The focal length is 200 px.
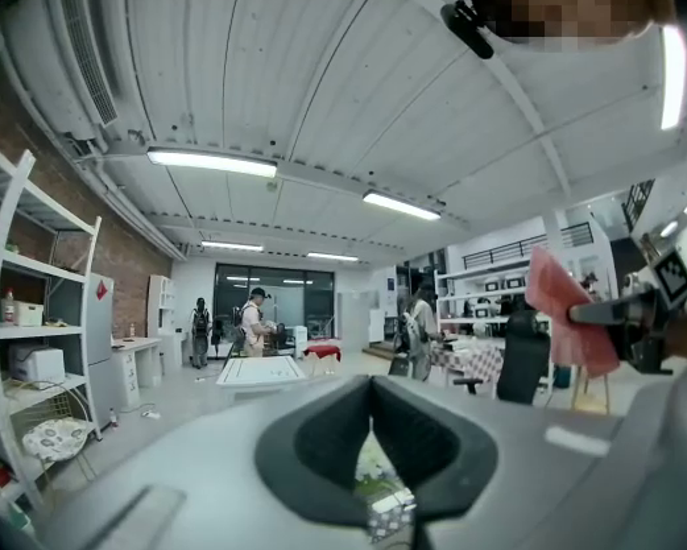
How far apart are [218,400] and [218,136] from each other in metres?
3.255

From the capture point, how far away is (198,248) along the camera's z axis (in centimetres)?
446.4

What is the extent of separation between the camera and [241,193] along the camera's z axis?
2.646 m

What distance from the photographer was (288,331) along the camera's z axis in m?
5.117

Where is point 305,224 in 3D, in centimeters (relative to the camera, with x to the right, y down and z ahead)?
(-74.2, -96.1, 376.6)

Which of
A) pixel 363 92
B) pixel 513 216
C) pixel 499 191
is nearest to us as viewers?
pixel 363 92

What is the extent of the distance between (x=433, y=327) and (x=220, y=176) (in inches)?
120.92

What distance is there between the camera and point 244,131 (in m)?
1.612

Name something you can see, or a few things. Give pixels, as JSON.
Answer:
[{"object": "pink cloth", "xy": [557, 292]}]

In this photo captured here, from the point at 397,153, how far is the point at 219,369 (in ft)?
16.532

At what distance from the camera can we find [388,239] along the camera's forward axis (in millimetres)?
4476

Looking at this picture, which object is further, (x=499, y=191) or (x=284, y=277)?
(x=284, y=277)

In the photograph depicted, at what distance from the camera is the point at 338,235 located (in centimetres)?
429.5

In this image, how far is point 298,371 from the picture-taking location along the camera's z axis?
58.35 inches

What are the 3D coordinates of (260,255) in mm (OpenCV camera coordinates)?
(-2165, -514, 5046)

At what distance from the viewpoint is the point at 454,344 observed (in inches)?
76.68

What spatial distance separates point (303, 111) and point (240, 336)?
8.963ft
